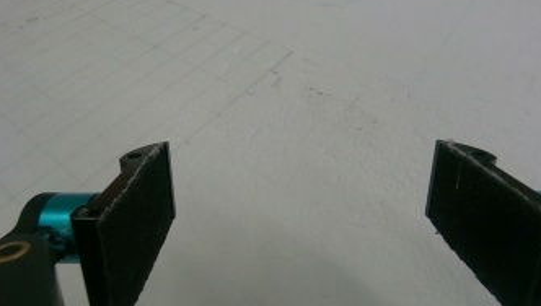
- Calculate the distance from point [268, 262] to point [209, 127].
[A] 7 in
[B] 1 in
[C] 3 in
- [C] 3 in
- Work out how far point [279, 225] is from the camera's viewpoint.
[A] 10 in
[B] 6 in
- [B] 6 in
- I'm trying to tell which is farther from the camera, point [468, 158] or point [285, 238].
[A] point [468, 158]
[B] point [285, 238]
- [B] point [285, 238]
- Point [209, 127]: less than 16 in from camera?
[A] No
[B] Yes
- [B] Yes
